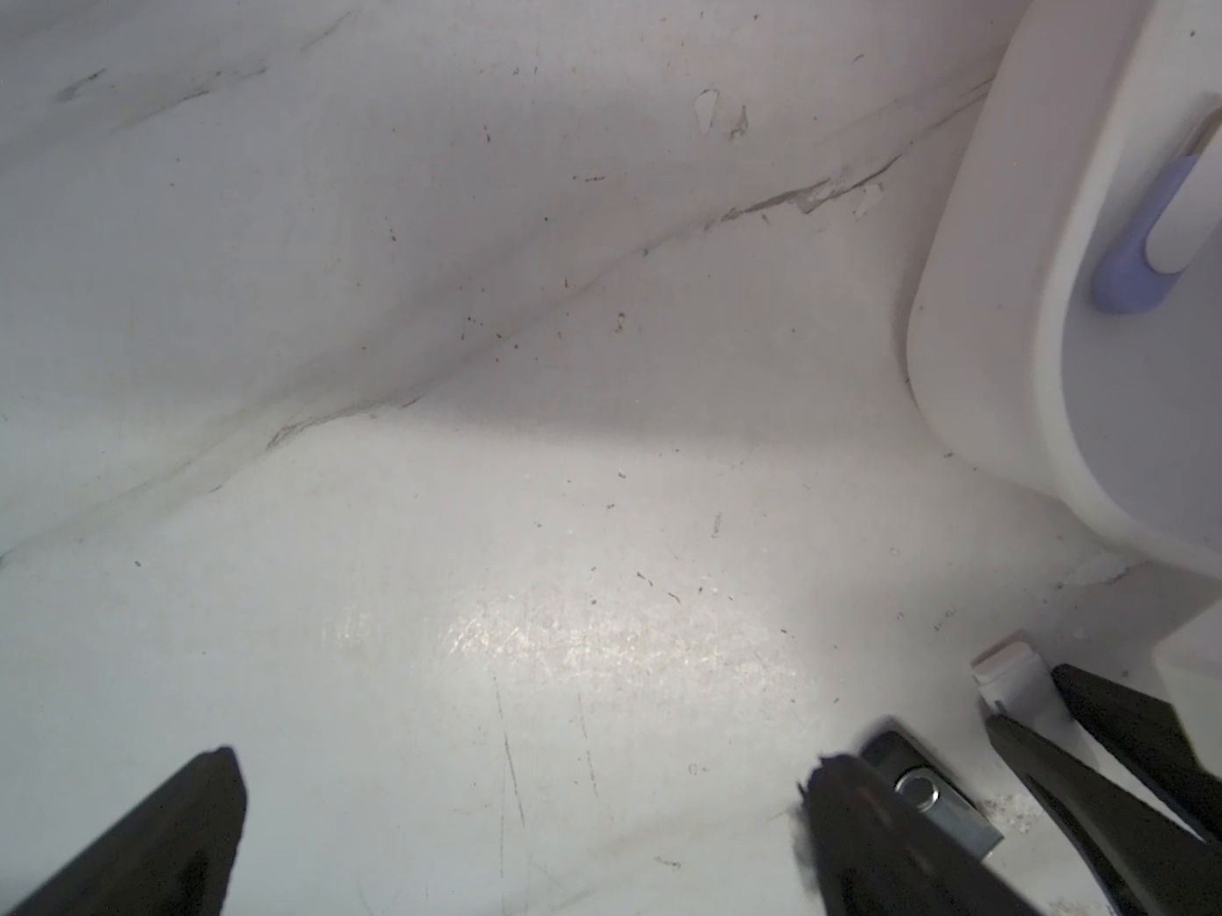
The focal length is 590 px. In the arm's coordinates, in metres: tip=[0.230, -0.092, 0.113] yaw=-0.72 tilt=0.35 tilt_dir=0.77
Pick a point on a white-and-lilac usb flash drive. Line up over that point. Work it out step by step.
White-and-lilac usb flash drive: pixel (1190, 197)
Going straight down, the gripper lands at: (526, 580)
Error right in the picture: about 0.192 m
Error up in the picture: about 0.109 m
Picture right, in the arm's axes = (cos(yaw), sin(yaw)) = (cos(-0.72), sin(-0.72)) = (0.752, -0.659)
Picture up, in the arm's axes = (-sin(yaw), cos(yaw)) = (0.659, 0.752)
Move = error right * picture right + error up * picture up = 0.192 * (0.752, -0.659) + 0.109 * (0.659, 0.752) = (0.216, -0.045) m
Target = tip + move = (0.230, -0.092) + (0.216, -0.045) = (0.446, -0.137) m
Distance to move = sqrt(0.216^2 + (-0.045)^2) = 0.221 m
Lined up to begin with (within 0.02 m)? 0.221 >= 0.02, so no
